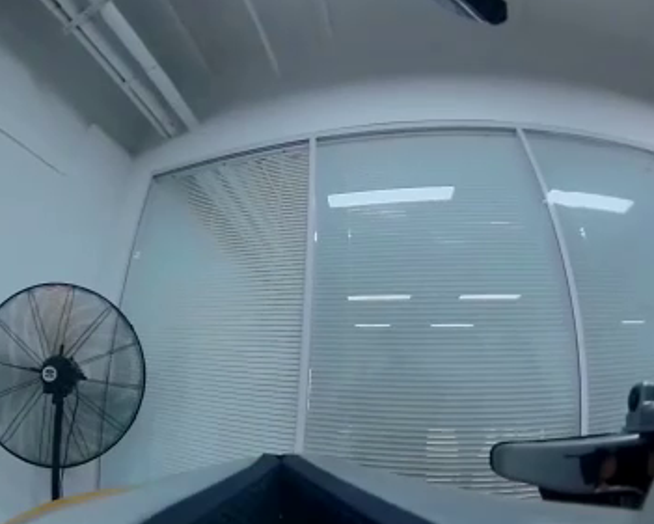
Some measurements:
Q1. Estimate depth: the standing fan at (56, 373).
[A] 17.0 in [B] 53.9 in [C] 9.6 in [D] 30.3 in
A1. D

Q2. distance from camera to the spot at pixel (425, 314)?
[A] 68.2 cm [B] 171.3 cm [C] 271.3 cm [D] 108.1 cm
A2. D

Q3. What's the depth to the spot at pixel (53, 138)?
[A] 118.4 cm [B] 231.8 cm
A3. A

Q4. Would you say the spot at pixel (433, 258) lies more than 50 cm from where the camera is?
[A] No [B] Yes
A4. B

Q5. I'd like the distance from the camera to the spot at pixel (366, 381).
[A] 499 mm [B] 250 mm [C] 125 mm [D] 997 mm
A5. D

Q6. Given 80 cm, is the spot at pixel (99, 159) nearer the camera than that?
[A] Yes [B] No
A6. B

